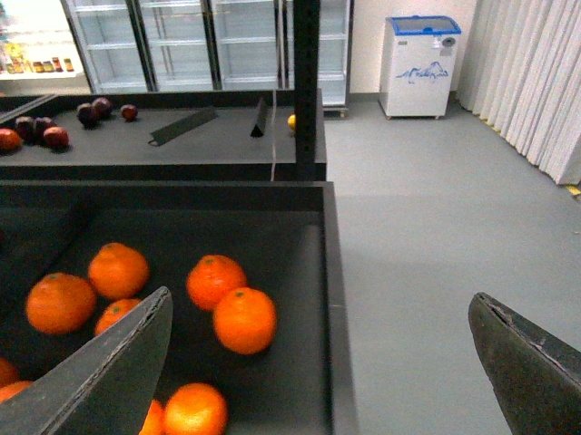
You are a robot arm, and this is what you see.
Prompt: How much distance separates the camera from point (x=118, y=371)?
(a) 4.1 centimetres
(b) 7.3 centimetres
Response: (b) 7.3 centimetres

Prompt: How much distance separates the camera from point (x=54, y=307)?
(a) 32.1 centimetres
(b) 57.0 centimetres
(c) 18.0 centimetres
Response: (b) 57.0 centimetres

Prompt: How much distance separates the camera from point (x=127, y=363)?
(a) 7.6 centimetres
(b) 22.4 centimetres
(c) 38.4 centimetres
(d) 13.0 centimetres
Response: (a) 7.6 centimetres

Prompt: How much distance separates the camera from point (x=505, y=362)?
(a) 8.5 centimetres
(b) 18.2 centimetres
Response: (a) 8.5 centimetres

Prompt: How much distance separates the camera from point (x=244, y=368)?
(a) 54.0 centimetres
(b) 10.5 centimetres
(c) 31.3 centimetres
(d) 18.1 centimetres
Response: (a) 54.0 centimetres

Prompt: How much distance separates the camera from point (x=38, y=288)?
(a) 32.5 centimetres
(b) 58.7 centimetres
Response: (b) 58.7 centimetres

